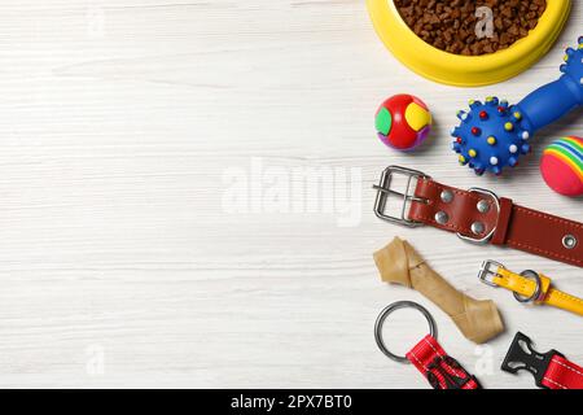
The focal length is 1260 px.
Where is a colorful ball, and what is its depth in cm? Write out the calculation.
Location: (403, 122)
Edges: (377, 131), (429, 112)
Span in pixels = √((429 - 377)² + (131 - 112)²) = 55 px
Actual span ≈ 4.7 cm
Depth = focal length · actual span / span in pixels = 1260 · 4.7 / 55 = 107.7 cm
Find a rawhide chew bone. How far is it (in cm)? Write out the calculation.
Location: (438, 291)
Edges: (381, 249), (498, 333)
Span in pixels = √((498 - 381)² + (333 - 249)²) = 144 px
Actual span ≈ 12.4 cm
Depth = focal length · actual span / span in pixels = 1260 · 12.4 / 144 = 108.5 cm
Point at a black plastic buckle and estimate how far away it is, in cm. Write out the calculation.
Location: (527, 358)
Edges: (509, 349), (547, 367)
Span in pixels = √((547 - 509)² + (367 - 349)²) = 42 px
Actual span ≈ 3.6 cm
Depth = focal length · actual span / span in pixels = 1260 · 3.6 / 42 = 108.0 cm
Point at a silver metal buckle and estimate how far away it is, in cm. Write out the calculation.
Location: (404, 196)
Edges: (394, 222), (400, 167)
Span in pixels = √((400 - 394)² + (222 - 167)²) = 55 px
Actual span ≈ 4.8 cm
Depth = focal length · actual span / span in pixels = 1260 · 4.8 / 55 = 110.0 cm
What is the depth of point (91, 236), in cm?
112.8
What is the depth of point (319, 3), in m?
1.143
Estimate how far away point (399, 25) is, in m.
1.090
